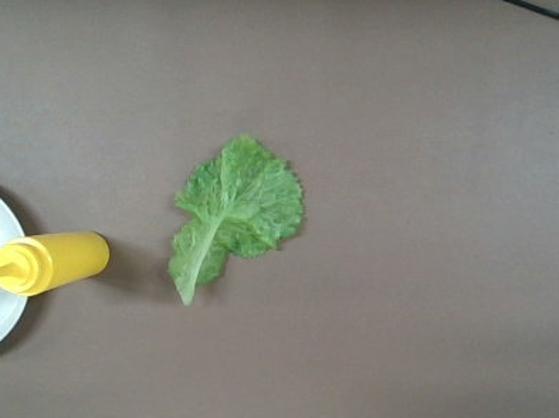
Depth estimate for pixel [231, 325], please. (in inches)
22.3
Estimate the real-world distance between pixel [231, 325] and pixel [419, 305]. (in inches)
7.6
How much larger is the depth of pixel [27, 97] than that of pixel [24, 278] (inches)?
6.2
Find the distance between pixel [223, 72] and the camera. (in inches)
22.4
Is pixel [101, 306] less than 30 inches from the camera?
Yes.
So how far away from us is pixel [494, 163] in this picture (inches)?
21.9
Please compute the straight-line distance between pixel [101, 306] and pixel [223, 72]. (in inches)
10.8
